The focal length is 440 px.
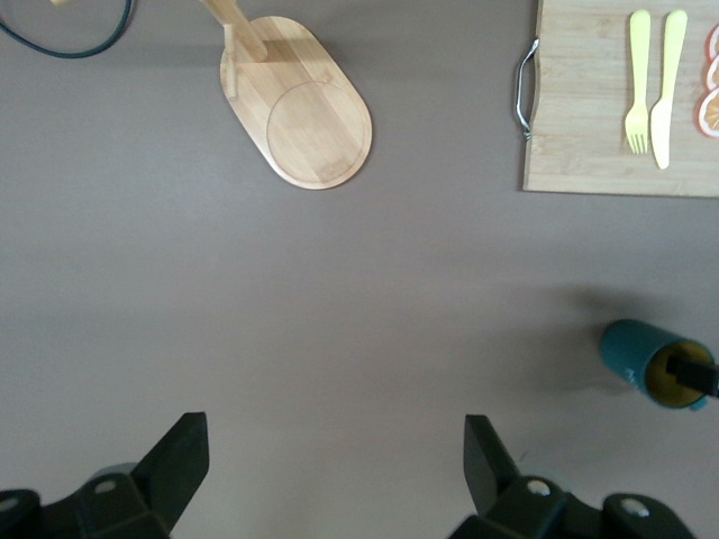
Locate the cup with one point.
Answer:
(652, 359)

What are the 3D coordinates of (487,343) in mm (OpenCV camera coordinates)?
(164, 91, 577)

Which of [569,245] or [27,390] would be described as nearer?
[569,245]

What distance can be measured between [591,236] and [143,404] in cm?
64.1

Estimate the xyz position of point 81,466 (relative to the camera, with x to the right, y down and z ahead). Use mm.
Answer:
(-401, 274, 615)

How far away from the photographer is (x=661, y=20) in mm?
497

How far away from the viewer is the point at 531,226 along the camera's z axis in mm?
553

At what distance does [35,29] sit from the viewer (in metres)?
0.53

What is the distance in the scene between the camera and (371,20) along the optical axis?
52.2cm

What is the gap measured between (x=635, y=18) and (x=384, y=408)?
0.56m

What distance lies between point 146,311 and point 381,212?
33.9cm

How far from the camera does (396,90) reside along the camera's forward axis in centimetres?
53.2

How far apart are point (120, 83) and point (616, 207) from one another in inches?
25.25

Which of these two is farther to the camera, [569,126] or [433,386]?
[433,386]

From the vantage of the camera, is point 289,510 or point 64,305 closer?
point 64,305

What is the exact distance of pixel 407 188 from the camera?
1.803 feet

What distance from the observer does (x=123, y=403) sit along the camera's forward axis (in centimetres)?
60.0

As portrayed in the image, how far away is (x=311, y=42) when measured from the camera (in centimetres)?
51.6
